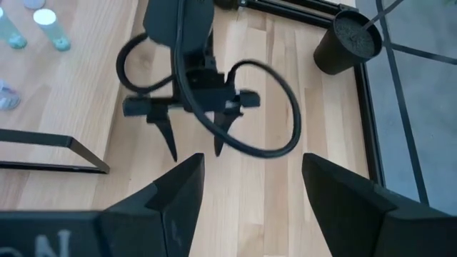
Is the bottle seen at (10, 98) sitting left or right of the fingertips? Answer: left
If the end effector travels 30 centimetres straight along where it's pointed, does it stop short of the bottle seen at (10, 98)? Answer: No
